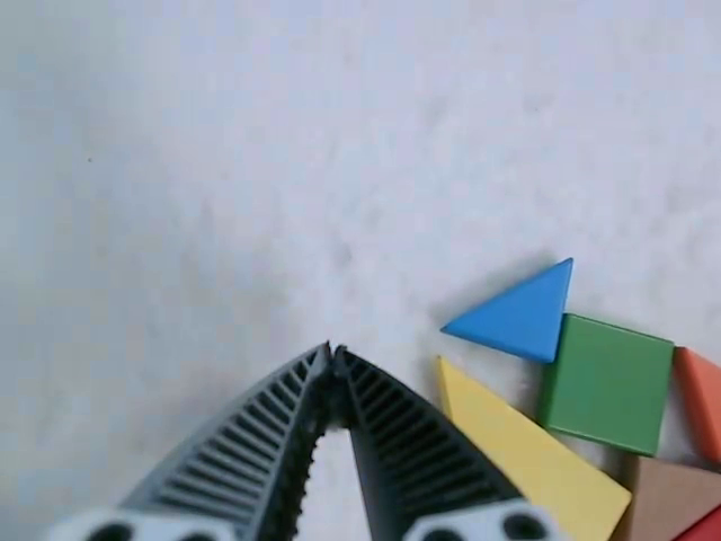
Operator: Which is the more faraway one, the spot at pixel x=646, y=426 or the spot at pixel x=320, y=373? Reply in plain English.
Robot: Comparing the spot at pixel x=320, y=373 and the spot at pixel x=646, y=426, the more distant object is the spot at pixel x=646, y=426.
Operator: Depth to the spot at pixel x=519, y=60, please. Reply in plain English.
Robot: Looking through the camera, the spot at pixel x=519, y=60 is about 0.166 meters away.
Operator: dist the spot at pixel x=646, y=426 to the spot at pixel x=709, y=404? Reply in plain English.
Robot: The direct distance between the spot at pixel x=646, y=426 and the spot at pixel x=709, y=404 works out to 0.021 meters.
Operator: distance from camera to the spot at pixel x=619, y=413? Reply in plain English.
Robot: Looking through the camera, the spot at pixel x=619, y=413 is about 0.143 meters away.
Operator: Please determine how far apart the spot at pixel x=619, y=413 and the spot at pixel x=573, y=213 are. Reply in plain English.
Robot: Between the spot at pixel x=619, y=413 and the spot at pixel x=573, y=213, the distance is 0.060 meters.
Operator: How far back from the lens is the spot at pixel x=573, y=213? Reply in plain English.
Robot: From the look of it, the spot at pixel x=573, y=213 is 0.158 meters from the camera.
